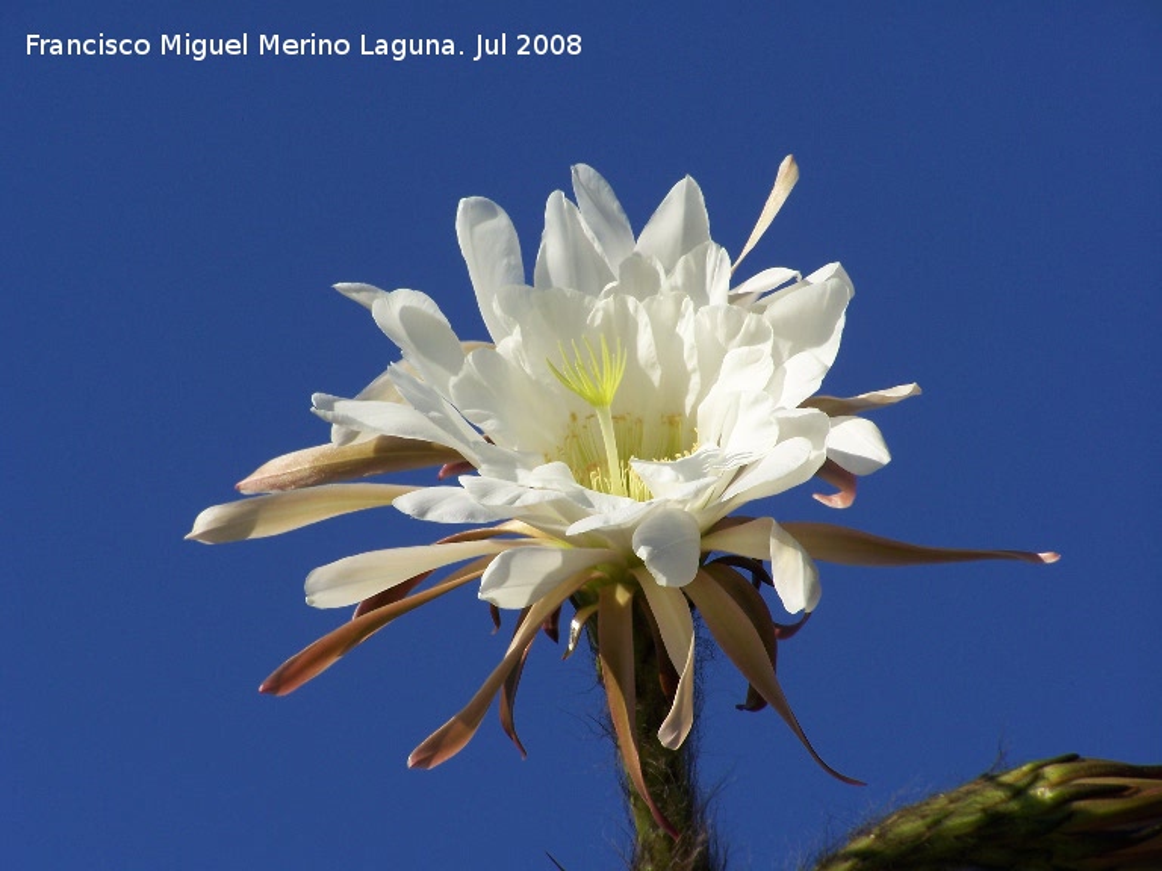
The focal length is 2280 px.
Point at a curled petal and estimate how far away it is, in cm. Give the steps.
Pixel: (888, 548)
Edges: (782, 526), (1055, 560)
Size in pixels = √((1055 − 782)² + (560 − 526)²) = 275 px
True size ≈ 5.6 cm
Depth = focal length × true size / size in pixels = 2280 × 5.6 / 275 = 46.4 cm
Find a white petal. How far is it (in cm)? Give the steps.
Pixel: (289, 511)
Edges: (186, 536), (413, 487)
Size in pixels = √((413 − 186)² + (536 − 487)²) = 232 px
True size ≈ 5.0 cm
Depth = focal length × true size / size in pixels = 2280 × 5.0 / 232 = 49.1 cm
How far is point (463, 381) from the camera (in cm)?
48.5
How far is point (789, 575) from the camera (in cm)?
43.5
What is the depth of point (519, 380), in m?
0.496
